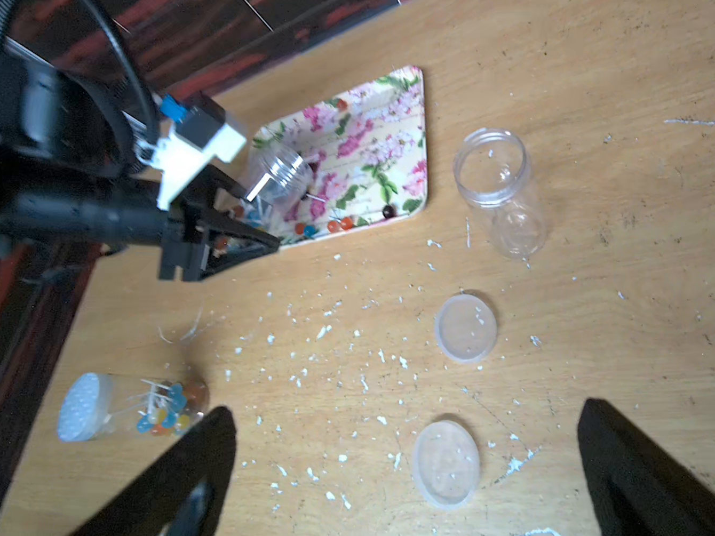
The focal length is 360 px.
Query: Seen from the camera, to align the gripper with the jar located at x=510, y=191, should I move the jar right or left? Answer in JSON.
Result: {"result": "left"}
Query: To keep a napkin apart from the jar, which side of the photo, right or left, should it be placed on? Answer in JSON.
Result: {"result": "left"}
